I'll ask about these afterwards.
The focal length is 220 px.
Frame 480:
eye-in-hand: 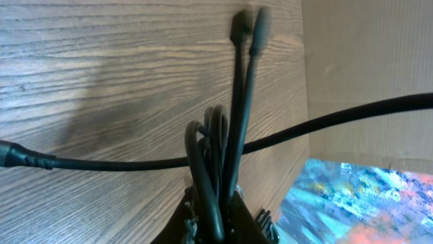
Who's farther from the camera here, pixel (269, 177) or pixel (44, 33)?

The farther one is pixel (269, 177).

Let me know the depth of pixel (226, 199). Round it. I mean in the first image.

9 centimeters.

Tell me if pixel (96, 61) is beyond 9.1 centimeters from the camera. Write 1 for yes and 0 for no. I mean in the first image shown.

1

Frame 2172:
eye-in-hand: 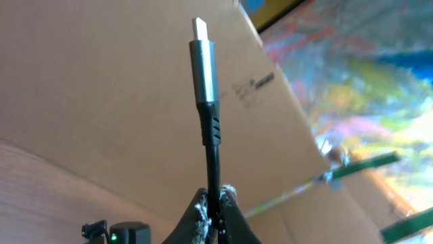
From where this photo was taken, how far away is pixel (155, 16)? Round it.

I'd say 52 centimeters.

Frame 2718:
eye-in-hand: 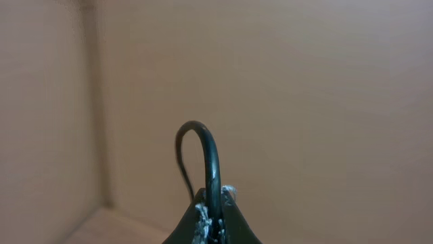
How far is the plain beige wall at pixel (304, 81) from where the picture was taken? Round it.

Maybe 44 centimeters.

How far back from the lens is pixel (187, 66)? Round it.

About 52 centimeters.

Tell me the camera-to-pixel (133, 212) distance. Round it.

Around 76 centimeters.

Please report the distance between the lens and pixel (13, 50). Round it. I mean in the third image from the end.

Around 16 centimeters.

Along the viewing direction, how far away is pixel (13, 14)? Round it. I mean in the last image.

It's about 46 centimeters away.

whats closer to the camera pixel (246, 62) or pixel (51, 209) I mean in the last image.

That's pixel (246, 62).

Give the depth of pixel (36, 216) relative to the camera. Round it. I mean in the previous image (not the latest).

It's about 59 centimeters away.

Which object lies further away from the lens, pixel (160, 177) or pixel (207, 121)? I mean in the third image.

Pixel (160, 177) lies farther out.

